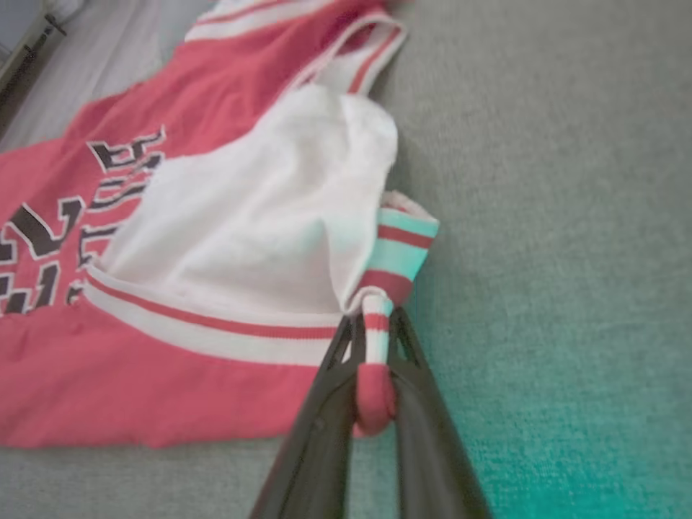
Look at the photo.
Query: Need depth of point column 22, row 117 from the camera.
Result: About 197.5 cm
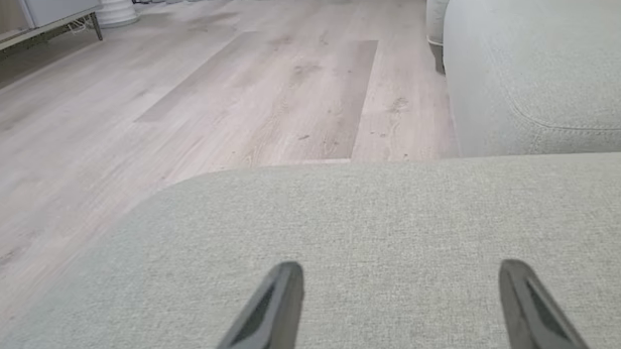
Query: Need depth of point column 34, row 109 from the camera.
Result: About 197.5 cm
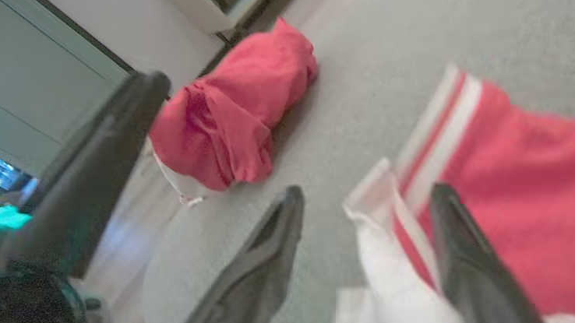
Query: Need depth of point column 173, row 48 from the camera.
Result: About 220.2 cm
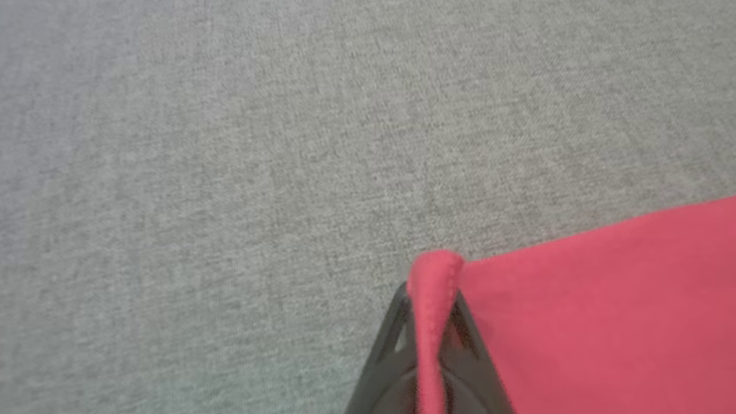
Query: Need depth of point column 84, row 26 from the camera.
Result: About 18.8 cm
